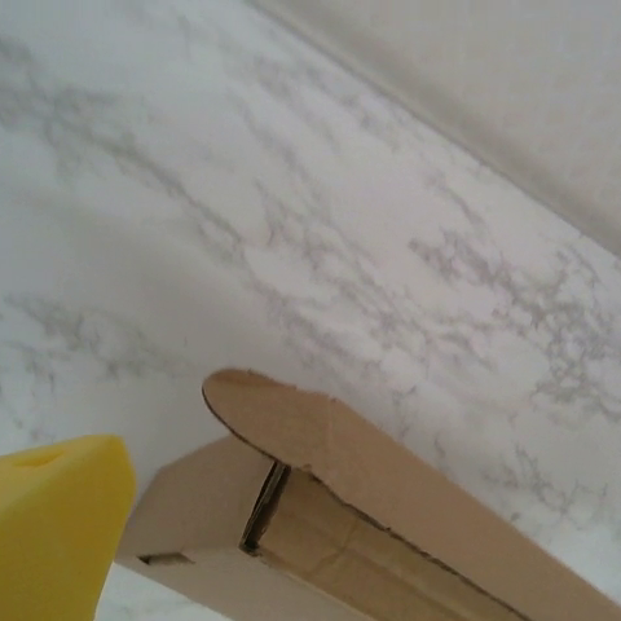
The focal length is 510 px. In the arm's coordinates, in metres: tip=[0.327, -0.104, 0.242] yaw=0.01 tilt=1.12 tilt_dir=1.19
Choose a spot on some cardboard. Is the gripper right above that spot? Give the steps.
Cardboard: pixel (304, 516)
Spot straight below the gripper: (111, 520)
Gap right in the picture ≈ 0.024 m
Gap up in the picture ≈ -0.004 m
Picture right, in the arm's axes = (cos(yaw), sin(yaw)) = (cos(0.01), sin(0.01)) = (1.000, 0.010)
Picture up, in the arm's axes = (-sin(yaw), cos(yaw)) = (-0.010, 1.000)
Move = gap right · picture right + gap up · picture up = 0.024 · (1.000, 0.010) + (-0.004) · (-0.010, 1.000) = (0.024, -0.004) m
New position = tip + move = (0.327, -0.104) + (0.024, -0.004) = (0.351, -0.108) m
Length of the move = √(0.024² + (-0.004)²) = 0.024 m
Lined up (within 0.02 m)? 0.024 ≥ 0.02, so no
